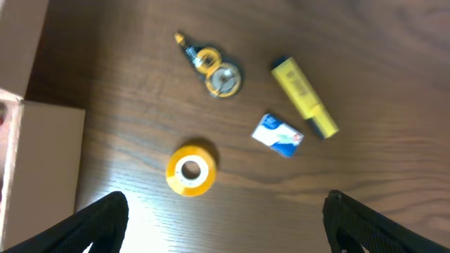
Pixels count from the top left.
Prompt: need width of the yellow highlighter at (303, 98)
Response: 29 millimetres wide.

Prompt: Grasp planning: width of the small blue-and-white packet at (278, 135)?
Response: I'd put it at 34 millimetres.

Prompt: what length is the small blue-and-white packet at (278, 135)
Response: around 55 millimetres

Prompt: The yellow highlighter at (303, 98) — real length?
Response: Approximately 108 millimetres.

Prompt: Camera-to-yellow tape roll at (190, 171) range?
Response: 272 millimetres.

